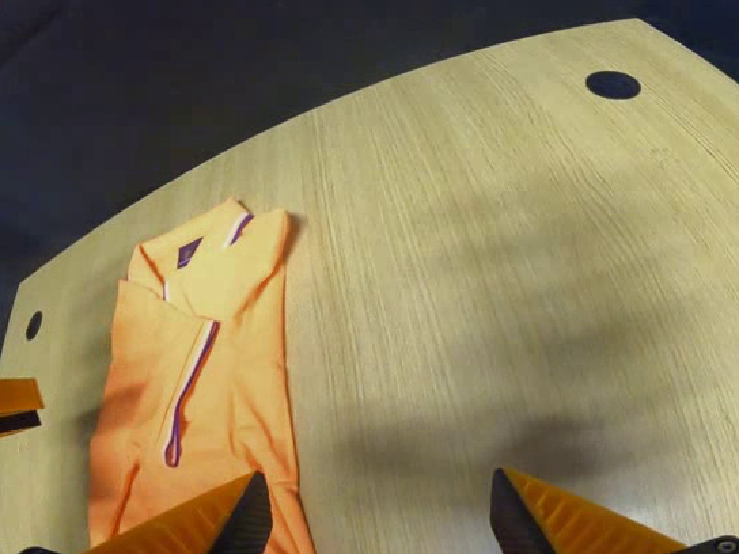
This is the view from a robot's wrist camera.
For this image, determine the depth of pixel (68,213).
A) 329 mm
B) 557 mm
B)

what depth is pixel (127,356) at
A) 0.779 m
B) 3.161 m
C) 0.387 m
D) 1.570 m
C)

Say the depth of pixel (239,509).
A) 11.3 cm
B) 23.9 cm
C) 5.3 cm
A)

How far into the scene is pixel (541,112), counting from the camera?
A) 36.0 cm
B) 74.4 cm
A)

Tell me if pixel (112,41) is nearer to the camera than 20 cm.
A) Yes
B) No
B)

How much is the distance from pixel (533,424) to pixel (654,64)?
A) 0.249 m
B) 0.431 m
B)

